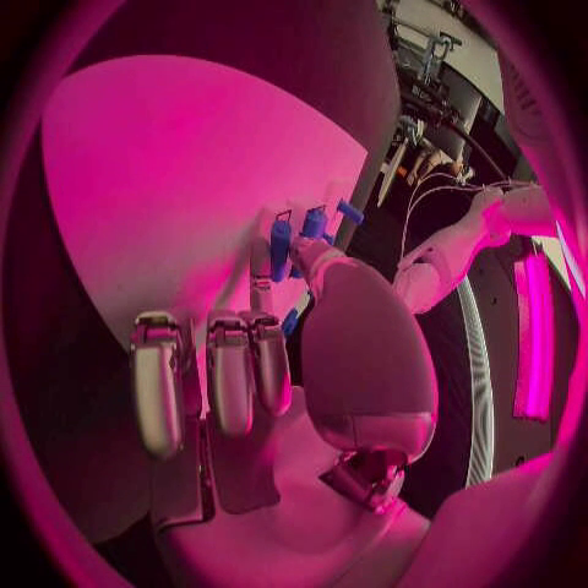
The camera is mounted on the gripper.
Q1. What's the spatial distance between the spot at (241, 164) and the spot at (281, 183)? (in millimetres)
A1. 43

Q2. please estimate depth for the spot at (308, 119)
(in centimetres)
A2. 10.0

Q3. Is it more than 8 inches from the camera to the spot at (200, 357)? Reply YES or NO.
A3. NO

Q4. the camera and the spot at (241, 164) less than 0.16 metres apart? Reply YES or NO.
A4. YES

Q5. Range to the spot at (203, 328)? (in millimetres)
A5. 126

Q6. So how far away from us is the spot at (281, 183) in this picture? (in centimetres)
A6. 11.8

